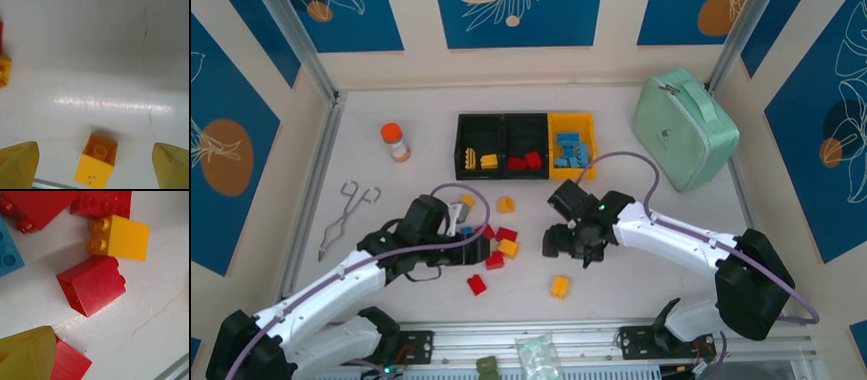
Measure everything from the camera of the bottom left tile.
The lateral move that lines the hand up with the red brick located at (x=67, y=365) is 42 millimeters left.
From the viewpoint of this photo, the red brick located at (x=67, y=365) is 159 millimeters away.
